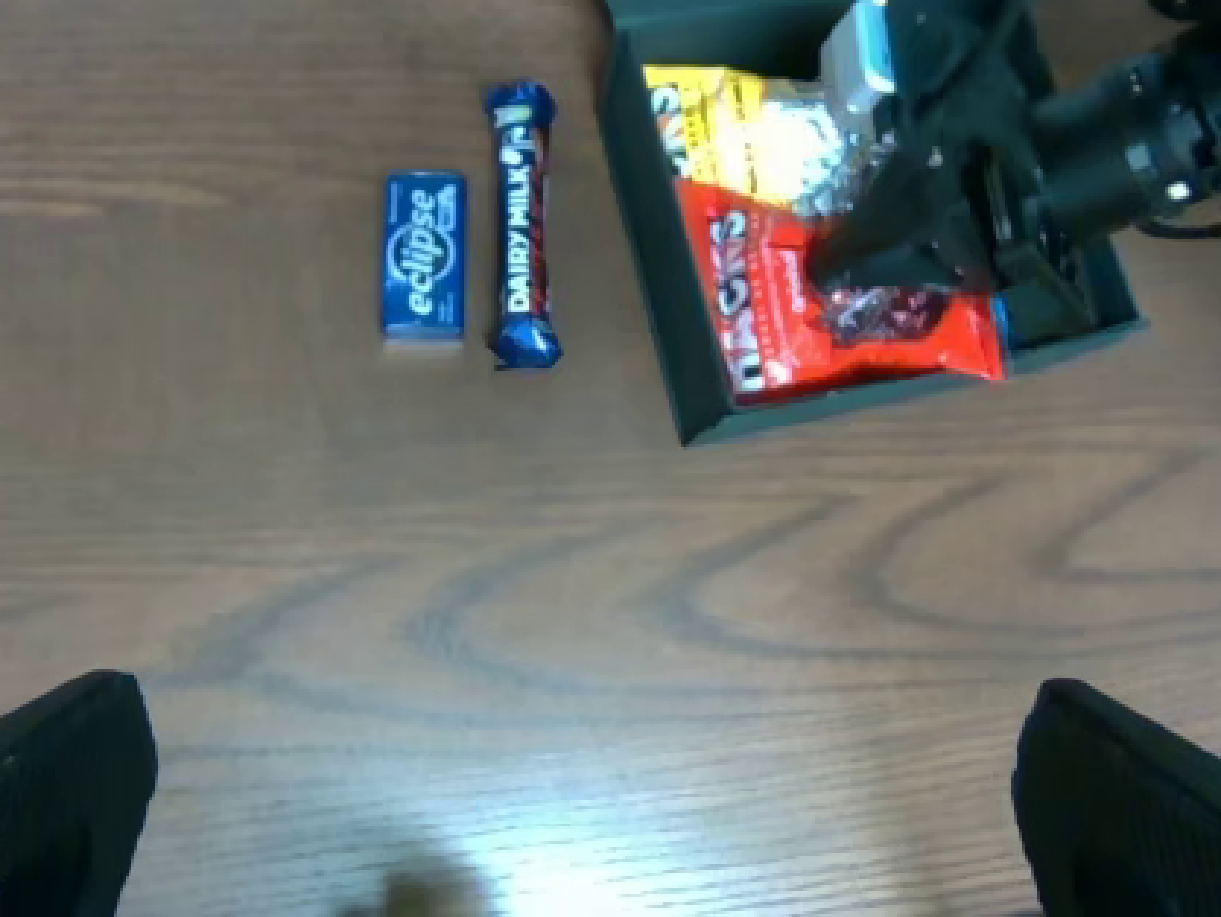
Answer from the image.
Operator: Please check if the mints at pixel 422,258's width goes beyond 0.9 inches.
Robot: yep
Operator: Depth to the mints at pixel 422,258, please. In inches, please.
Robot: That's 17.6 inches.
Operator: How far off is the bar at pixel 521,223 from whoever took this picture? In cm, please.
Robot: Estimated at 44.7 centimetres.
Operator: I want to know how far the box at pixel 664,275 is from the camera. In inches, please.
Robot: Its depth is about 17.4 inches.
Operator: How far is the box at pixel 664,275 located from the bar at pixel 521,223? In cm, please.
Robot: approx 7.2 centimetres
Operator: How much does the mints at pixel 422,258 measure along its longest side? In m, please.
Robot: Looks like 0.081 metres.
